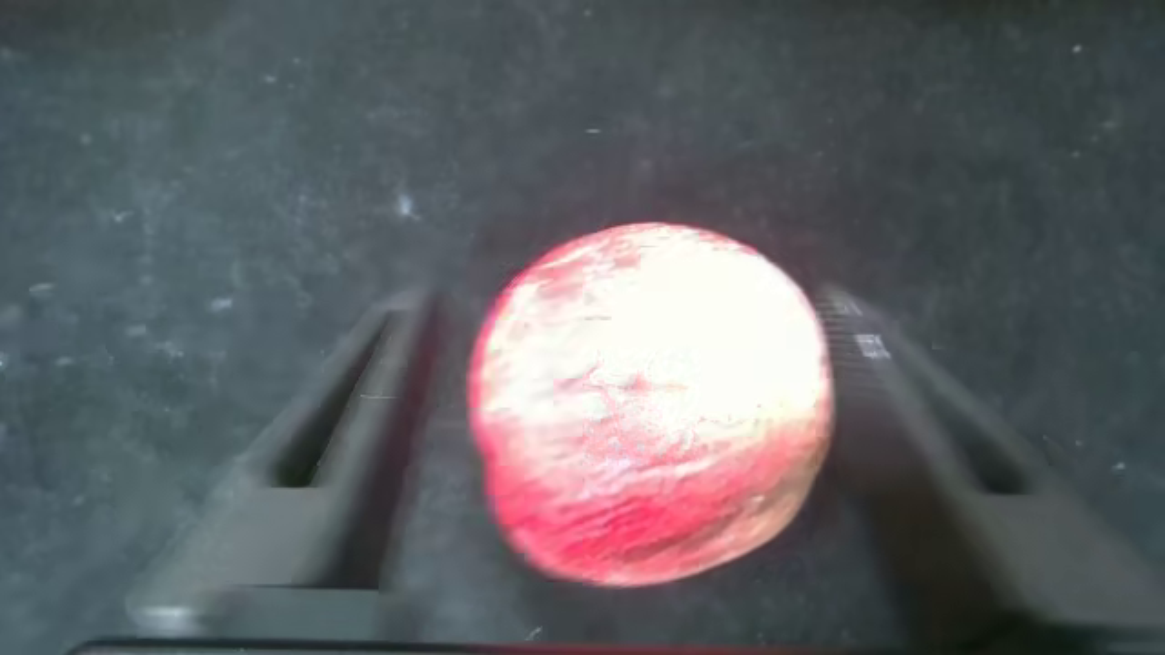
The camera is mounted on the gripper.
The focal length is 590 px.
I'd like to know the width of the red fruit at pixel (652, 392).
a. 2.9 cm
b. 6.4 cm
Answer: b
